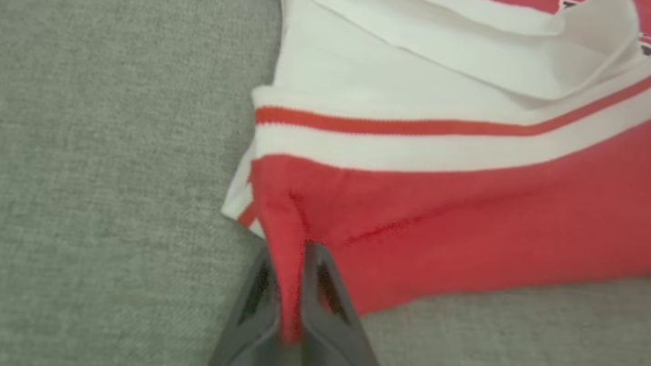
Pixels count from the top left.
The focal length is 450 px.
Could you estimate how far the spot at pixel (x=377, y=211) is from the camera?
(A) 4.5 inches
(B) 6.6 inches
A
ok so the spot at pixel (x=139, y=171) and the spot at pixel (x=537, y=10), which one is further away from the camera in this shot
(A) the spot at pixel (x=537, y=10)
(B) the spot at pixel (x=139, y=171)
A
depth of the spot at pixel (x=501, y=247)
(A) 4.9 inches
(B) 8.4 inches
A
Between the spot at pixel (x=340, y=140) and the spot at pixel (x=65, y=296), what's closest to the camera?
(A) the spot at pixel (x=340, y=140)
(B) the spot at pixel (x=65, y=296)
B
